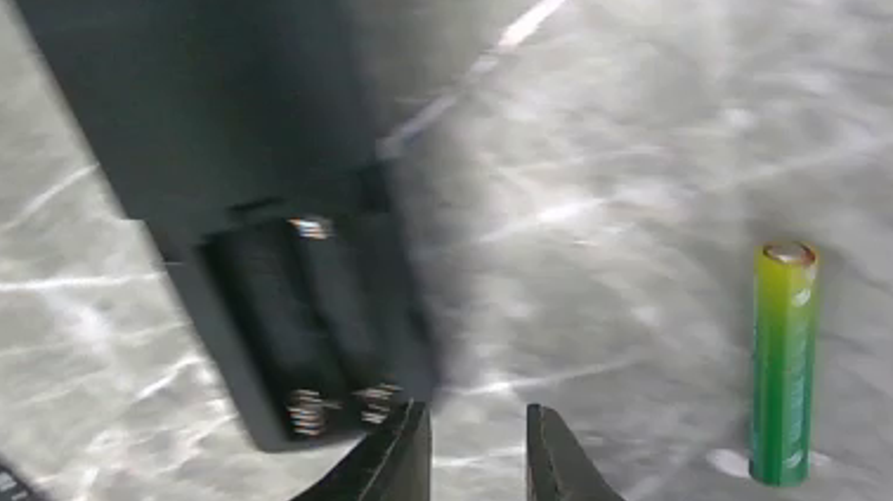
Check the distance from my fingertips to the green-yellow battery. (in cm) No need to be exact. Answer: The gap is 5 cm.
